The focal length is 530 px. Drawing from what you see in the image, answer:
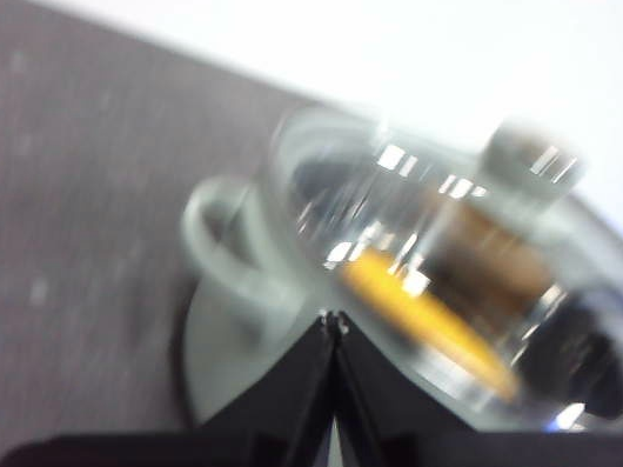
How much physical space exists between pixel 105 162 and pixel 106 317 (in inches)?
7.03

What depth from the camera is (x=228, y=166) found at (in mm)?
535

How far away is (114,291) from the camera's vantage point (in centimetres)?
34.8

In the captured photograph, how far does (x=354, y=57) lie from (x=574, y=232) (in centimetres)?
54.9

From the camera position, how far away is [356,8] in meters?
0.76

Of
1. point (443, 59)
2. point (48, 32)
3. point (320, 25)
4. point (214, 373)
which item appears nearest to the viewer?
point (214, 373)

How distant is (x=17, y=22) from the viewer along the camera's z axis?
61.0cm

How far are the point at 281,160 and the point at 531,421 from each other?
0.524ft

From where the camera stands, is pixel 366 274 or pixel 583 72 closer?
pixel 366 274

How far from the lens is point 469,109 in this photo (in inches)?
35.50

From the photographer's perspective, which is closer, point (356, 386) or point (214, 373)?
point (356, 386)

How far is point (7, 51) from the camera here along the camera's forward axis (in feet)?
1.81

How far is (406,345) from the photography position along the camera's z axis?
0.20 metres

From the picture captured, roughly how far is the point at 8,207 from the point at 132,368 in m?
0.15

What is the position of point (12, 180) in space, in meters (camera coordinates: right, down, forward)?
(-0.214, -0.038, 0.393)

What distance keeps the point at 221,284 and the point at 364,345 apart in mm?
118

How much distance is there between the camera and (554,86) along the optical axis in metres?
0.90

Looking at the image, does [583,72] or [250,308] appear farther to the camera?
[583,72]

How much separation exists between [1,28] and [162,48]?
0.653 feet

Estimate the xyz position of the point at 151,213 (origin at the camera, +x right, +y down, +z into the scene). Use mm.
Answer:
(-127, -16, 428)

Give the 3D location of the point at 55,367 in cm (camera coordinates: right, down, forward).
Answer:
(-13.4, 7.0, 28.9)

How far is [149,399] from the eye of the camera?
0.975 feet

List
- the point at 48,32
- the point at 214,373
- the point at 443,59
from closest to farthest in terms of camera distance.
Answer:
the point at 214,373 → the point at 48,32 → the point at 443,59
